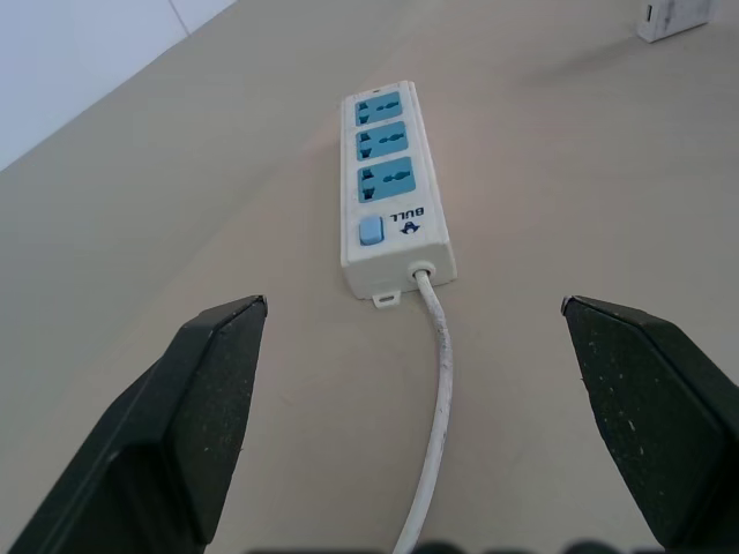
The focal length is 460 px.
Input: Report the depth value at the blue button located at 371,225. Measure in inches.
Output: 9.1 inches
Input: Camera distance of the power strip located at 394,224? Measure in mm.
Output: 230 millimetres
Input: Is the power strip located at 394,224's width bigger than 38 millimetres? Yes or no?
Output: Yes
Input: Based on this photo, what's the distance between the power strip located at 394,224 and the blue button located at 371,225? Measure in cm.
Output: 1.2 centimetres
